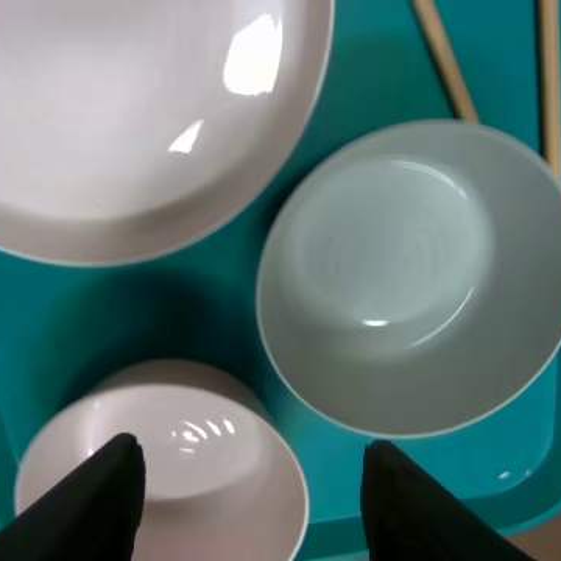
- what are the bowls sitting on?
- a teal tray
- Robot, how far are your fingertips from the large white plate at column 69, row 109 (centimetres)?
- 16.6 cm
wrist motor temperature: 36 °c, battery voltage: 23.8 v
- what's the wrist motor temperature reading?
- the wrist motor is at 36 °c.
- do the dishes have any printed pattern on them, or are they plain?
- plain, no pattern
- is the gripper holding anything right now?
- no, it looks empty
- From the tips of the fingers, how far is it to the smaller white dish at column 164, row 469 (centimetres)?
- 17.2 cm
